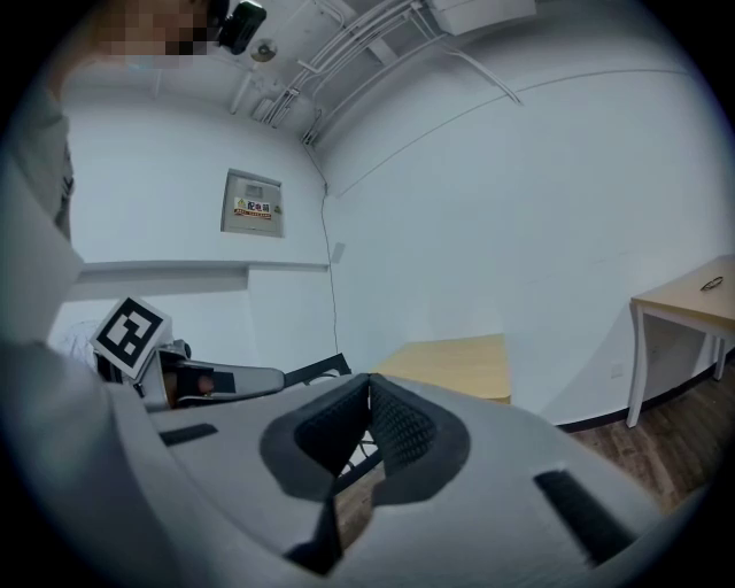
Question: Length of the straight line joining pixel (466, 291) and the table at (454, 365)? A rough figure will do.
Answer: 47 cm

Question: Which one is more in the foreground, the table at (454, 365) or pixel (244, 369)?
Answer: Pixel (244, 369)

Question: Determine whether pixel (314, 356) or pixel (466, 291) is closer to the camera.
Answer: Pixel (466, 291)

Question: Farther one, pixel (480, 380) or pixel (446, 271)?
Answer: Pixel (446, 271)

